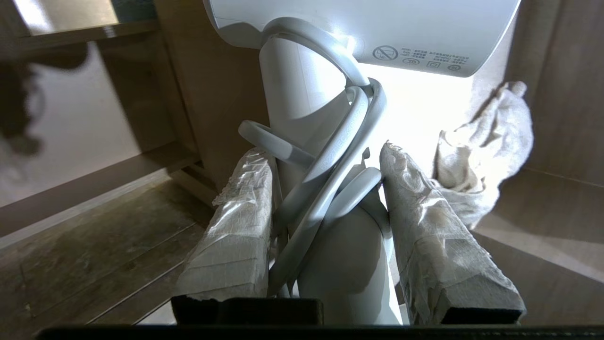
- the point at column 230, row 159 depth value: 47.7 cm
